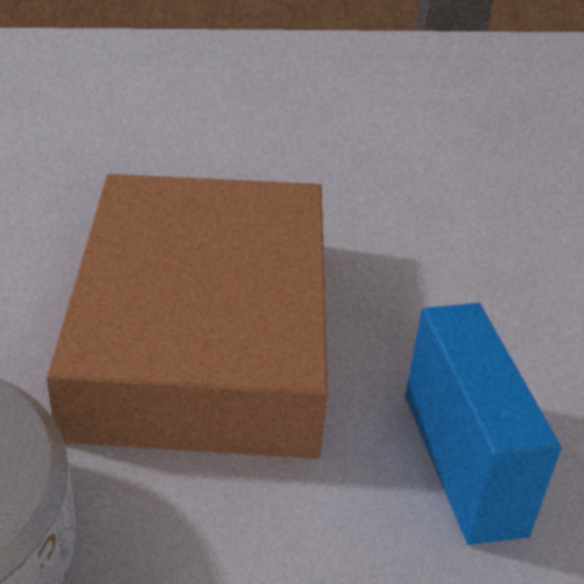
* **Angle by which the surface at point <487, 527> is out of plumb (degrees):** 0°
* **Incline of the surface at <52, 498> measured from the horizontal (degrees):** 45°
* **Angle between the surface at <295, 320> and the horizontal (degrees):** 0°
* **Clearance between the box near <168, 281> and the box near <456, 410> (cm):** 2.8 centimetres
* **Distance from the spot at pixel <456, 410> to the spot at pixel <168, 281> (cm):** 10.2 centimetres
